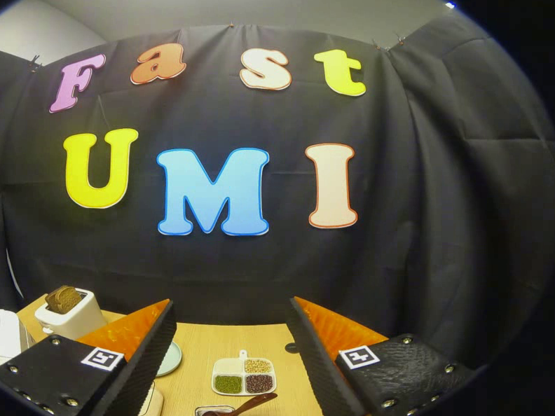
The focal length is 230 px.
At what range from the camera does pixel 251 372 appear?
0.41 m

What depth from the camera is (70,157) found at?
1.672 feet

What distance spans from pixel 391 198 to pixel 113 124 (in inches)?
37.98

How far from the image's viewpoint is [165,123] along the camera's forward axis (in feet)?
1.93

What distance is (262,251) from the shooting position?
643mm

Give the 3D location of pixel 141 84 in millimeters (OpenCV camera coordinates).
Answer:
(-442, -498, 564)

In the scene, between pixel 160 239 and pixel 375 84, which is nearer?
pixel 160 239

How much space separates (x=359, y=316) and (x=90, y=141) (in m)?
1.16

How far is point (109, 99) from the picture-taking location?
21.19 inches

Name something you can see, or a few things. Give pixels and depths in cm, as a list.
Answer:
- table (215, 343): 52.6 cm
- divided grain dish (243, 375): 39.6 cm

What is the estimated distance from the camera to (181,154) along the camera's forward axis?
595mm

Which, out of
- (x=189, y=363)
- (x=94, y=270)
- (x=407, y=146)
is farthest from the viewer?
(x=407, y=146)

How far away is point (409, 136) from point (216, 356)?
3.344ft

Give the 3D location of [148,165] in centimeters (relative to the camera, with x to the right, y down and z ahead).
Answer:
(-37.9, -14.6, 57.9)

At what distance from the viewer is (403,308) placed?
2.132 ft

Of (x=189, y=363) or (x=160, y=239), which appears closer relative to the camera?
(x=189, y=363)

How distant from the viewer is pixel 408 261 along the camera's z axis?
664 millimetres

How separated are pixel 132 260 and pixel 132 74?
75.7 centimetres
